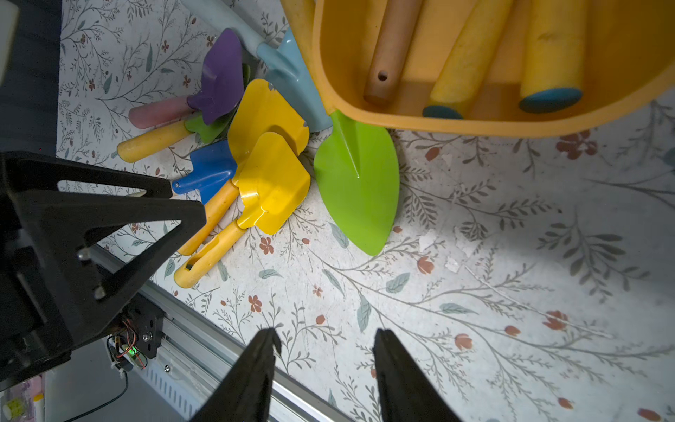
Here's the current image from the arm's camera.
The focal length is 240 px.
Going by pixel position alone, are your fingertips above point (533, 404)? Yes.
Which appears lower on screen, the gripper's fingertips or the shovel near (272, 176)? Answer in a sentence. The gripper's fingertips are lower in the camera image.
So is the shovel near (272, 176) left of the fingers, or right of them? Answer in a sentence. In this image, the shovel near (272, 176) sits on the gripper's left.
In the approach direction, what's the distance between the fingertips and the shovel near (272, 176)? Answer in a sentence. For the fingertips to be even with the shovel near (272, 176), the arm must advance 15.4 centimetres.
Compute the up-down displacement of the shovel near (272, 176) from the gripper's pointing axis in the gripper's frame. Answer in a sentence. The up/down offset of the shovel near (272, 176) from the tool axis, in the gripper's own frame, is 1.0 centimetres up.
